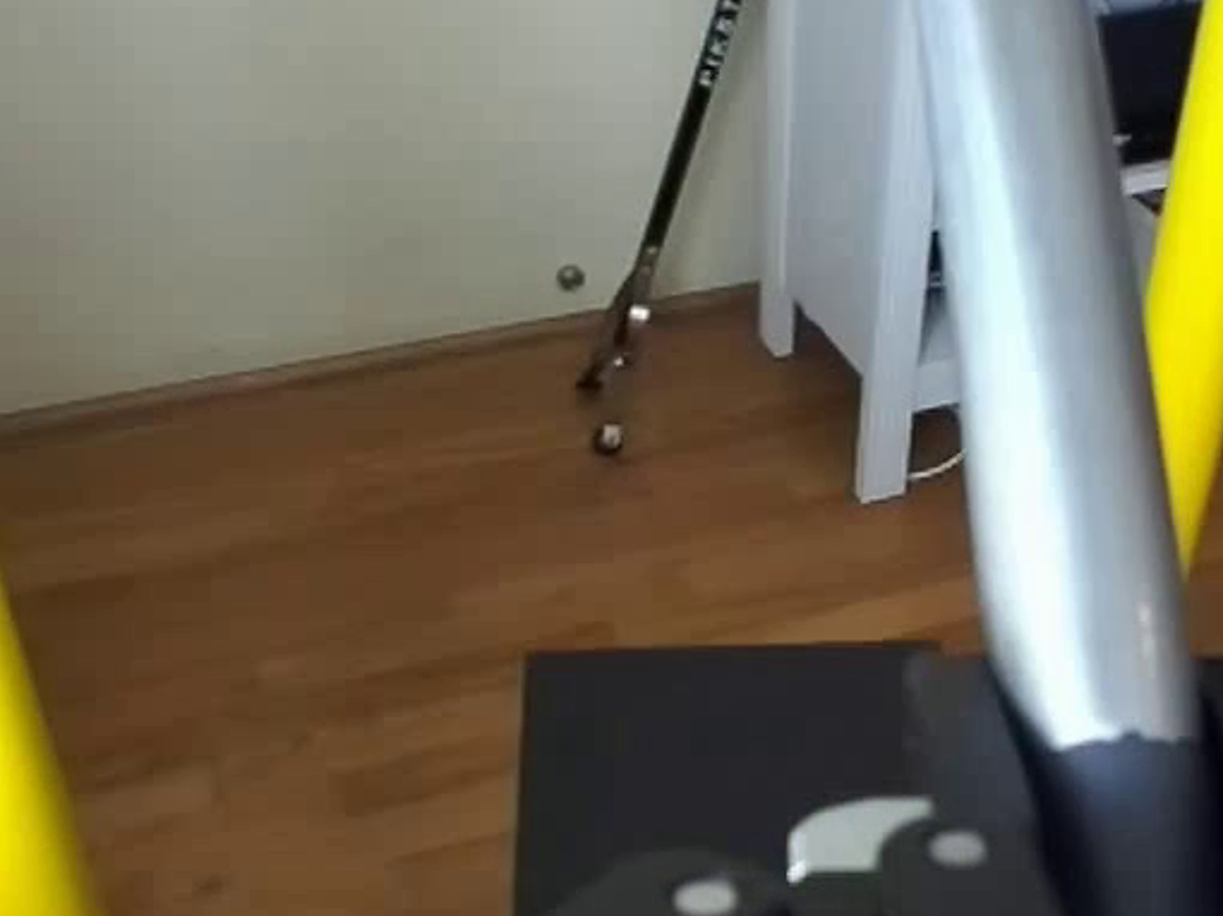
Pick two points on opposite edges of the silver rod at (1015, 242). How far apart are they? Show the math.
Actual size: about 1.7 cm
Opposite edges: (947, 251), (1123, 229)
Apparent size = sqrt((1123 - 947)^2 + (251 - 229)^2) = 177 px
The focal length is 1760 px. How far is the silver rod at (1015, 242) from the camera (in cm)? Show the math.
Distance = focal length * actual size / apparent size = 1760 * 1.7 / 177 = 16.9 cm
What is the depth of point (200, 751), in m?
1.610
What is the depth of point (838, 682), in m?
1.676
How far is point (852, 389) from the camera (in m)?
2.043
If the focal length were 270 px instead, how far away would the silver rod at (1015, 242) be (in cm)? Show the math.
Distance = focal length * actual size / apparent size = 270 * 1.7 / 177 = 2.6 cm
